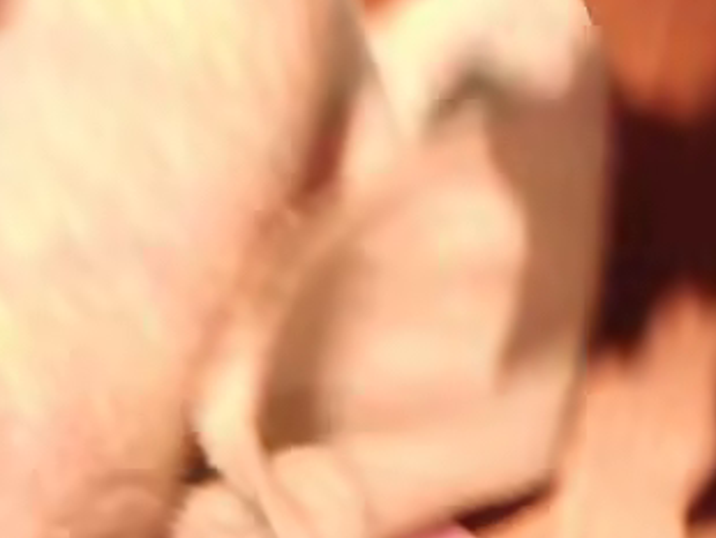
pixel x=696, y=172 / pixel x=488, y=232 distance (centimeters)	5.4
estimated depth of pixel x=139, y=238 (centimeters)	15.6
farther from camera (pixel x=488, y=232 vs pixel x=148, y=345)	pixel x=488, y=232
